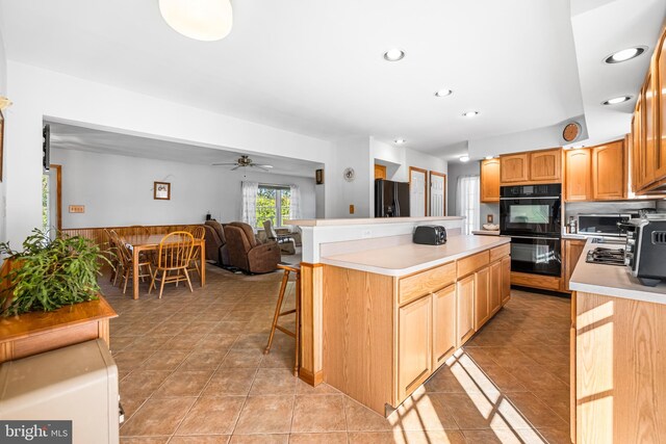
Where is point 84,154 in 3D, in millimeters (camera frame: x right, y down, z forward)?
(-4965, -1353, 5855)

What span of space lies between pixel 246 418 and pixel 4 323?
3.99 feet

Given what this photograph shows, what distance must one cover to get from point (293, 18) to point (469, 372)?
273 centimetres

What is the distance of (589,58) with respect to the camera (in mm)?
1747

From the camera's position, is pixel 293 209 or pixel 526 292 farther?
pixel 293 209

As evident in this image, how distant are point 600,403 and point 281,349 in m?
2.08

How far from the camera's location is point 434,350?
2.02m

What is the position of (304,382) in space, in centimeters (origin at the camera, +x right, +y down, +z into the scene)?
(-20, 112, 205)

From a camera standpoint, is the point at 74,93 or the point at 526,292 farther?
the point at 526,292

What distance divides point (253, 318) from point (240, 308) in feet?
1.35

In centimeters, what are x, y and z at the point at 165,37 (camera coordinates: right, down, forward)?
(-117, -129, 204)

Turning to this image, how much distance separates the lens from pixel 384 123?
4.01m

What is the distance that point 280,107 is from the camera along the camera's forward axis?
134 inches

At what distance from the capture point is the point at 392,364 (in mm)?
1659

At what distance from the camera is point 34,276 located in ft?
4.18

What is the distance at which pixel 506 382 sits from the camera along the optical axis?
6.73ft

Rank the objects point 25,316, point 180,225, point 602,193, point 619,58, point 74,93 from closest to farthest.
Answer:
point 25,316
point 619,58
point 74,93
point 602,193
point 180,225

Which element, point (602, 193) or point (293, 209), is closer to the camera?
point (602, 193)

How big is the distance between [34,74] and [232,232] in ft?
11.3

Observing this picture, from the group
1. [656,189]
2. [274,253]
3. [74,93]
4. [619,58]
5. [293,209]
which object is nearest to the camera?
[619,58]

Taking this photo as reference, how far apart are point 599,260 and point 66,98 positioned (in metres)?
4.39

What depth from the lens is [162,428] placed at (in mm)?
1626

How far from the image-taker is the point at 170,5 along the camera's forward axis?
141 cm
